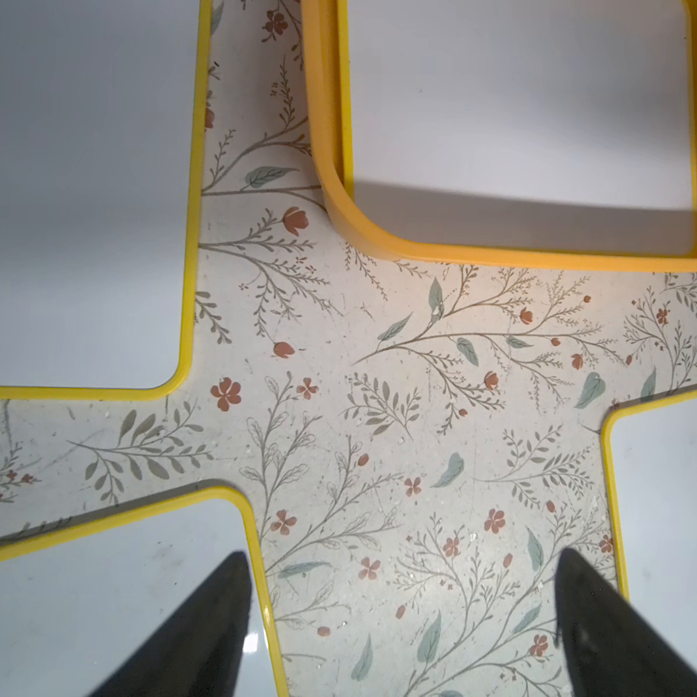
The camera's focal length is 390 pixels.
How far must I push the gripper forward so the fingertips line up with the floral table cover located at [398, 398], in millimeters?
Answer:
154 mm
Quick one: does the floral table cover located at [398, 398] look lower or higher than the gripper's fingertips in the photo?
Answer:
higher
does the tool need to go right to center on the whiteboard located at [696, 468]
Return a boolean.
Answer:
true
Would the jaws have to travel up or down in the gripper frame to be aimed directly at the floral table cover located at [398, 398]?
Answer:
down
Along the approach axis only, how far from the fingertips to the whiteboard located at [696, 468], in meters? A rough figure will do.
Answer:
0.20 m
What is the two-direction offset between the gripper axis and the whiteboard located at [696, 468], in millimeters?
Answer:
258 mm right / 152 mm down
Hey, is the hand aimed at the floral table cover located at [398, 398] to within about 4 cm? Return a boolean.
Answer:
false
